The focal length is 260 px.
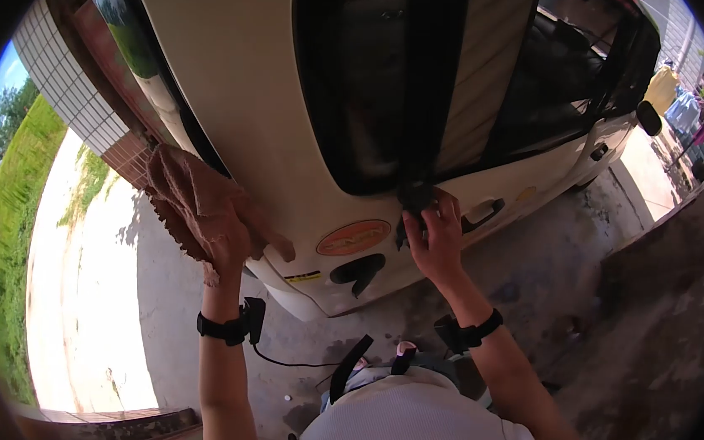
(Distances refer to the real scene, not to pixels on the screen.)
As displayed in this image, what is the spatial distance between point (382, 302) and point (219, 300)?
3.993 feet

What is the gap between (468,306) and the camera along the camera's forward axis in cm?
32.8

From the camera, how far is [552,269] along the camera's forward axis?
3.560 ft

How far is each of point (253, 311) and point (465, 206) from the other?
439mm

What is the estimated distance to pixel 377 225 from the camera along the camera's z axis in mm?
466

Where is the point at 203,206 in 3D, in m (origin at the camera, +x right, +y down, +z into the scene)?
(-0.127, -0.012, 0.194)

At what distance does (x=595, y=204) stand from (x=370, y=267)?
191.8 centimetres

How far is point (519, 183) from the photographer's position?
1.855 feet

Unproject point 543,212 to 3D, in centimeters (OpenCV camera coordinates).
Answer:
(108.9, -4.6, 117.4)

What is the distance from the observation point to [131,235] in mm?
1542

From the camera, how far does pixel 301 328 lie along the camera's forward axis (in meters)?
1.268

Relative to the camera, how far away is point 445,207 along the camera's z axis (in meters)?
0.348

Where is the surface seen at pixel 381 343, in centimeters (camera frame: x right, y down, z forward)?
(14.3, 61.9, 118.5)

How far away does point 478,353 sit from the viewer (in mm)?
315

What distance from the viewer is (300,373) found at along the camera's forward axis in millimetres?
1174
